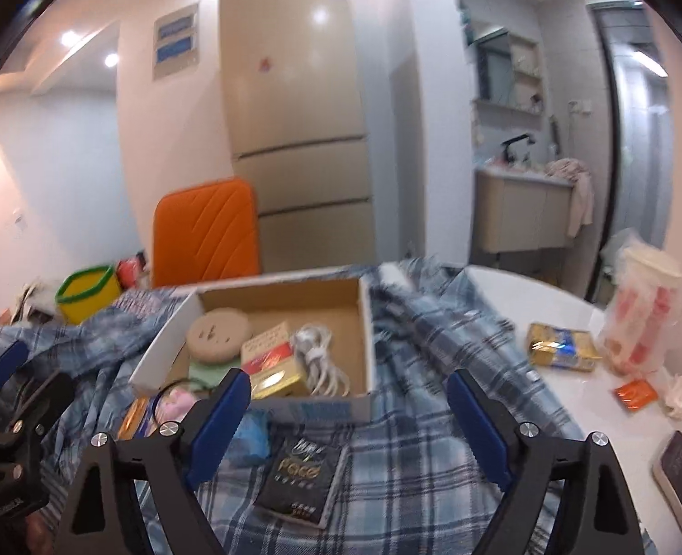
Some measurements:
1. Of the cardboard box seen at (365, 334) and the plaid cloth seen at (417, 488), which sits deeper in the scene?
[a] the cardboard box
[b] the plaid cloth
[a] the cardboard box
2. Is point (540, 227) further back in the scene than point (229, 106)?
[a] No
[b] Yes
[b] Yes
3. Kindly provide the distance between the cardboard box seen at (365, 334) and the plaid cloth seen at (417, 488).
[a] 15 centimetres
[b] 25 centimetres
[a] 15 centimetres
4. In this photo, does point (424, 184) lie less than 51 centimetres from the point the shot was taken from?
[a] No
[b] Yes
[a] No
